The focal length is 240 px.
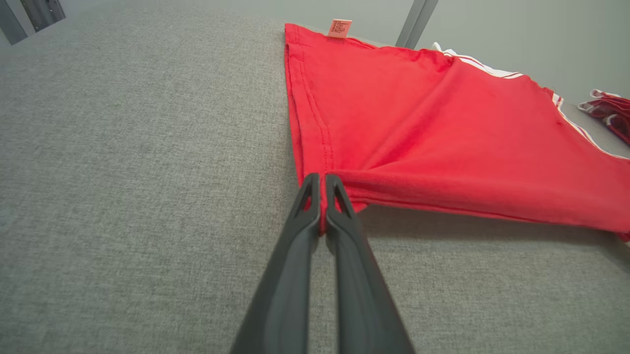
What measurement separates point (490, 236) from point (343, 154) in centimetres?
12.2

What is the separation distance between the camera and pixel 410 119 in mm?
227

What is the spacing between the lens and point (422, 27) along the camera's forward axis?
0.664m

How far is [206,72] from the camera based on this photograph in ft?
0.717

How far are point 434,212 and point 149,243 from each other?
7.10 inches

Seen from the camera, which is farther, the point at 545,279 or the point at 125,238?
the point at 545,279

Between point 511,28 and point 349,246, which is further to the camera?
point 511,28

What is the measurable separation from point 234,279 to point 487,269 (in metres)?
0.161

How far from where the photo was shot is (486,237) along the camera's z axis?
6.66 inches

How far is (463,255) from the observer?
15.8 centimetres

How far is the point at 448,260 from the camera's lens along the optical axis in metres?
0.154

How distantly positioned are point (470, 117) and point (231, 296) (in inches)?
11.13

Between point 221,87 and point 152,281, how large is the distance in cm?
15.7

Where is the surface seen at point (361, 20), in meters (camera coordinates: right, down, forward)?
(0.127, -0.406, 0.647)

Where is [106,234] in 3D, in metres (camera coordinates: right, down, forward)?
(-0.108, 0.034, 0.121)

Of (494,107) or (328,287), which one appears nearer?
(328,287)

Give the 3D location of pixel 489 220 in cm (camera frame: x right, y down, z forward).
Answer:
(13.3, 3.9, 17.9)

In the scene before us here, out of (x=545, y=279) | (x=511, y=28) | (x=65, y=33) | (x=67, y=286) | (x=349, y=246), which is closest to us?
(x=349, y=246)

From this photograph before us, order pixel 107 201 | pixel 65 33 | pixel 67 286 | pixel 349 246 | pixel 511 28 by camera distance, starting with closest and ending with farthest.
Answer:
pixel 349 246 < pixel 67 286 < pixel 107 201 < pixel 65 33 < pixel 511 28

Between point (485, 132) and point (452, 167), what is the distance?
0.305 feet

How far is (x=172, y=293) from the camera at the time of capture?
115 millimetres

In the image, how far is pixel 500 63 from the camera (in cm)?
72.8

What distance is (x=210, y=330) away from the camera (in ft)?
0.363
